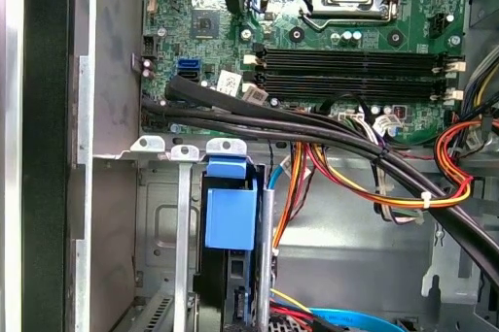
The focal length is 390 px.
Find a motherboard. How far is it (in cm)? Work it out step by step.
Position in the image: (285, 29)
Endpoints: (144, 33), (461, 48)
Size in the image = √((461 − 144)² + (48 − 33)²) = 317 px
True size ≈ 24.5 cm
Depth = focal length × true size ÷ size in the image = 390 × 24.5 ÷ 317 = 30.1 cm
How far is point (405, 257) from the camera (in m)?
0.320
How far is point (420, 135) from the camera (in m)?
0.297
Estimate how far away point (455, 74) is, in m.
0.277
